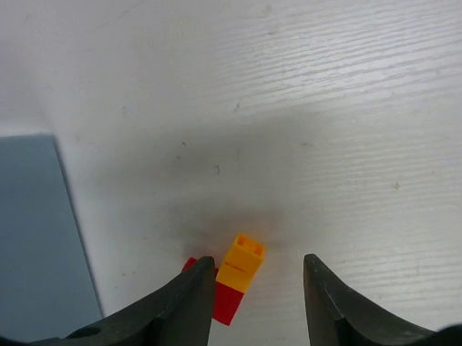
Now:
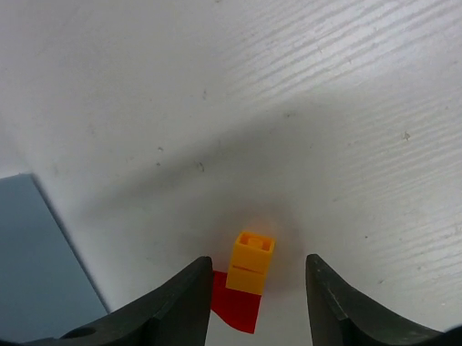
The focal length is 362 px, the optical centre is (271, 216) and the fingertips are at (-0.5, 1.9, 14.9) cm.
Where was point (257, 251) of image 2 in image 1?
[250, 254]
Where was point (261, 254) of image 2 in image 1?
[253, 258]
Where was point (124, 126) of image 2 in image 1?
[155, 114]
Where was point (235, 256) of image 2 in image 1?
[230, 254]
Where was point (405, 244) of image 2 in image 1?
[374, 275]
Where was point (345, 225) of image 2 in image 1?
[329, 247]
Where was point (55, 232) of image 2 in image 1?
[62, 199]
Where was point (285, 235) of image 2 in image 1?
[275, 244]
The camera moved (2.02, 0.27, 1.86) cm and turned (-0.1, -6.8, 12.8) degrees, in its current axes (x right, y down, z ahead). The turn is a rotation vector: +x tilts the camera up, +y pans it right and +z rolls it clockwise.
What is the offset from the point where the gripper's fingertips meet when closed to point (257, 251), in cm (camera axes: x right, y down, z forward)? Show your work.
In image 1: (250, 254)
Lens distortion: small
Without the rotation = (250, 254) rotated by (0.1, 6.8, -12.8) degrees = (302, 252)
Shift in x = 302 − 257 = 45 px
Pixels from centre = 302 − 271 = 31 px
Depth = (focal length × move right − pixels from centre × move ahead) ÷ shift = (362 × 2.02 − 31 × 1.86) ÷ 45 = (731.24 − 57.66) ÷ 45 = 673.58 ÷ 45 = 15.0 cm
Right of the camera = (x − centre x) × depth ÷ focal length = (257 − 271) × 15.0 ÷ 362 = -0.6 cm
Down from the camera = (y − centre y) × depth ÷ focal length = (251 − 216) × 15.0 ÷ 362 = 1.5 cm
From the fingertips = (right, down, depth) − fingertips = (-0.6, 1.5, 15.0) − (-0.5, 1.9, 14.9) = (-0.1, -0.4, 0.1) cm
Would the fingertips close on that exact spot? yes
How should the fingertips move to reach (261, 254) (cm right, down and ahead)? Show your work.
In image 1: (253, 258)
Lens distortion: small
Without the rotation = (253, 258) rotated by (0.1, 6.8, -12.8) degrees = (305, 256)
Shift in x = 305 − 261 = 44 px
Pixels from centre = 305 − 271 = 34 px
Depth = (focal length × move right − pixels from centre × move ahead) ÷ shift = (362 × 2.02 − 34 × 1.86) ÷ 44 = (731.24 − 63.24) ÷ 44 = 668 ÷ 44 = 15.2 cm
Right of the camera = (x − centre x) × depth ÷ focal length = (261 − 271) × 15.2 ÷ 362 = -0.4 cm
Down from the camera = (y − centre y) × depth ÷ focal length = (254 − 216) × 15.2 ÷ 362 = 1.6 cm
From the fingertips = (right, down, depth) − fingertips = (-0.4, 1.6, 15.2) − (-0.5, 1.9, 14.9) = (0.1, -0.3, 0.3) cm
Would the fingertips close on that exact spot? yes
